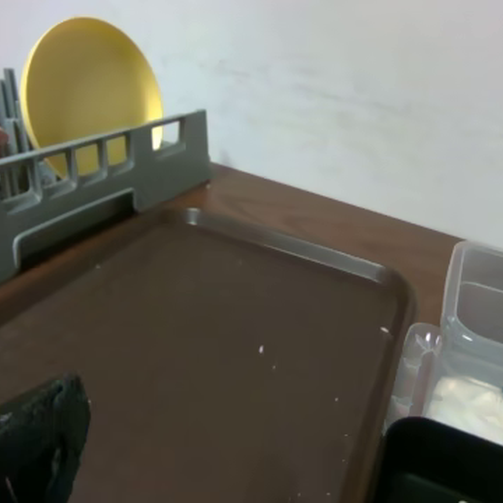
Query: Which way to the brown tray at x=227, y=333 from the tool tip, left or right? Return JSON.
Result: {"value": "left"}
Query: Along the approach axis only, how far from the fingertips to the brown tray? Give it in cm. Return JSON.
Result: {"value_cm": 23.8}
